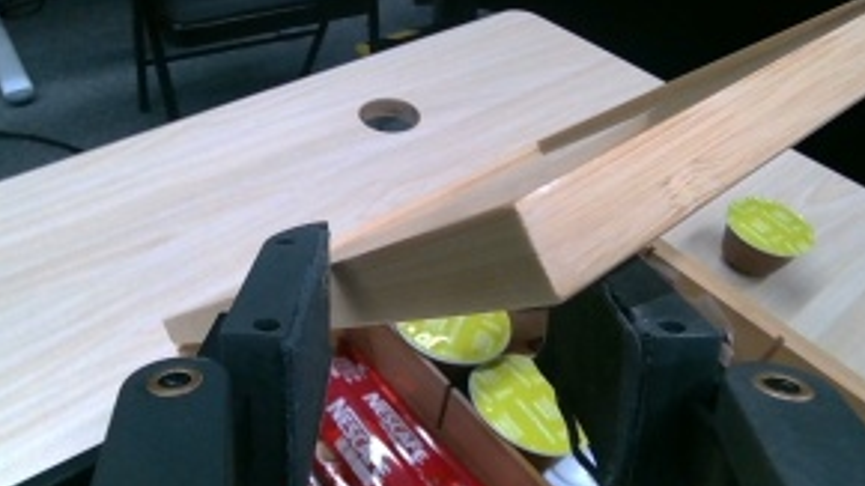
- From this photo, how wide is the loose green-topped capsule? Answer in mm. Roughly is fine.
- Roughly 48 mm.
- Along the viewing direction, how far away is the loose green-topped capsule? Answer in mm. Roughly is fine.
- Roughly 398 mm.
